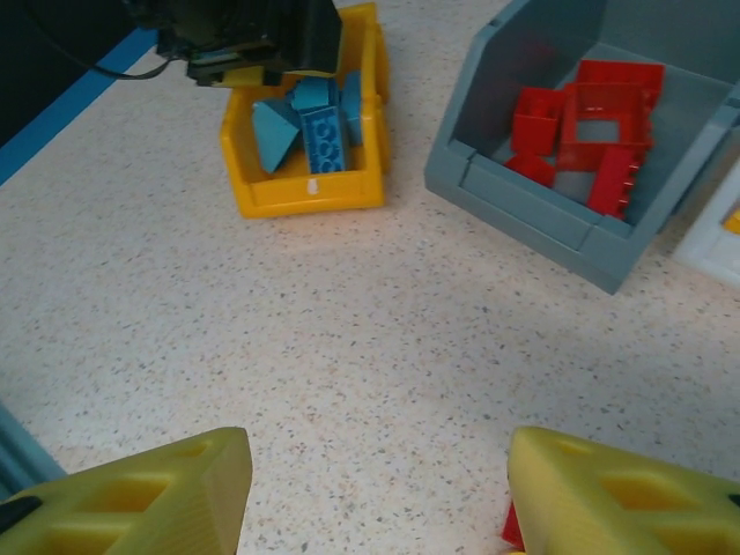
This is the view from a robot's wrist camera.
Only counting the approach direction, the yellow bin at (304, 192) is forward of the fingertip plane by 28.0 centimetres.
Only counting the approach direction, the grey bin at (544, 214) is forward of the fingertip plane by 20.7 centimetres.
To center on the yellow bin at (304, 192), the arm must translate left.
